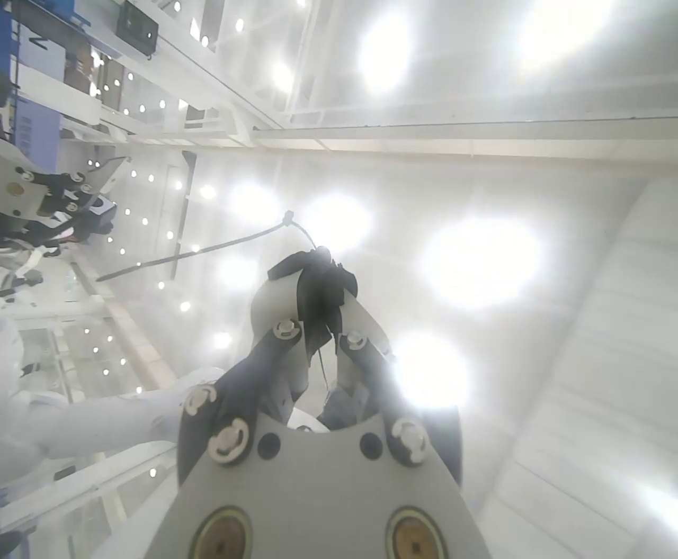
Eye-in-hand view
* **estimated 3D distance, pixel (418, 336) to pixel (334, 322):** 3.97m
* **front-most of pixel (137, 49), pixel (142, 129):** Pixel (137, 49)
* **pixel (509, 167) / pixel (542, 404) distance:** 3.11m
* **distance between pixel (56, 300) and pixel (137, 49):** 5.56m
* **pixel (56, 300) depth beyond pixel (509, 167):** 2.20m
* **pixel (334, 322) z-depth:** 0.11m
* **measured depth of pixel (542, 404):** 2.97m
